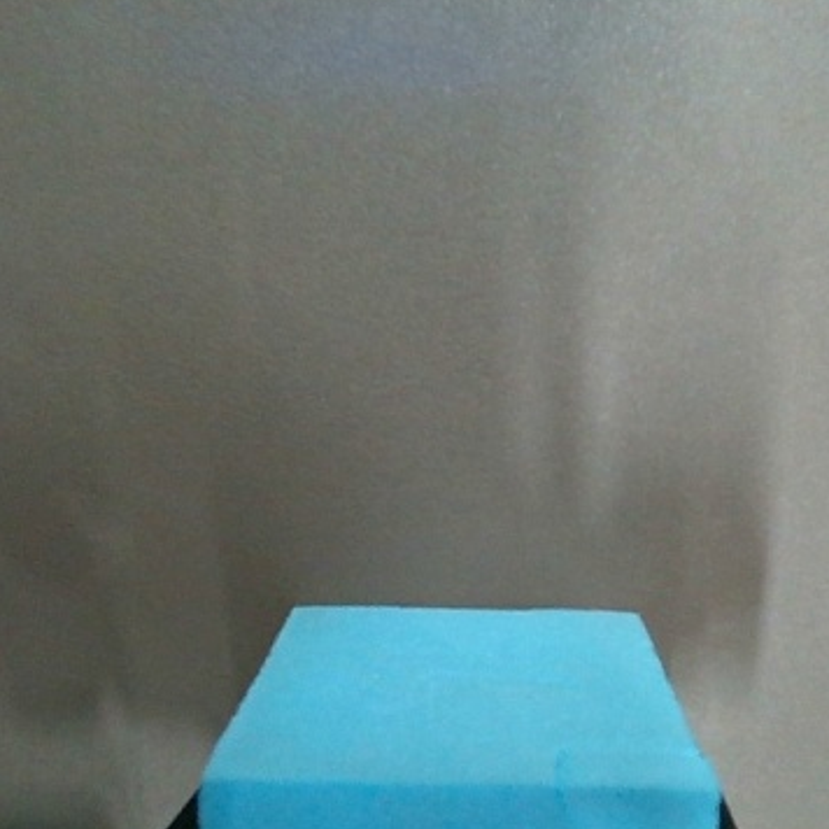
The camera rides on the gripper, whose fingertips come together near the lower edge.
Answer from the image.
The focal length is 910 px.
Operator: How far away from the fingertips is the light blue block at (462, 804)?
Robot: 0.066 m, roughly.
